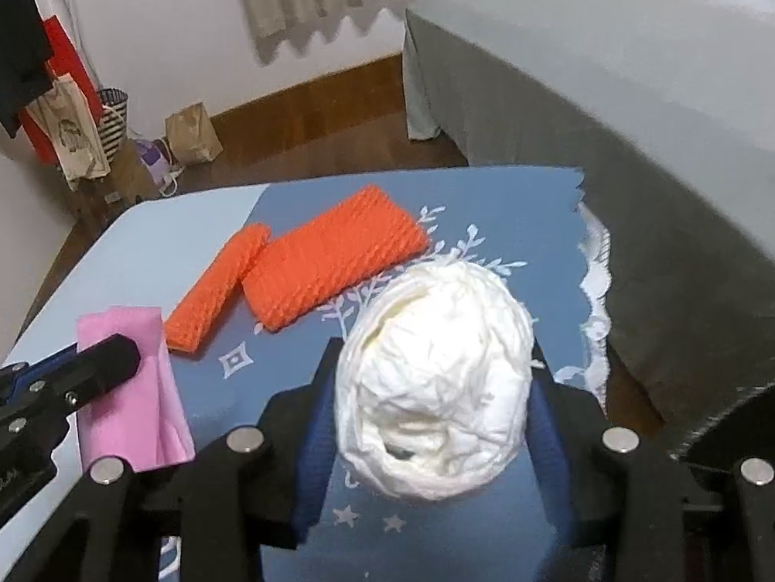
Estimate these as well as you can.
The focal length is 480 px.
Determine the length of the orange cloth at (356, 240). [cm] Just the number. 14.4
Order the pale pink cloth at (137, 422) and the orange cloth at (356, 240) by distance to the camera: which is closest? pale pink cloth
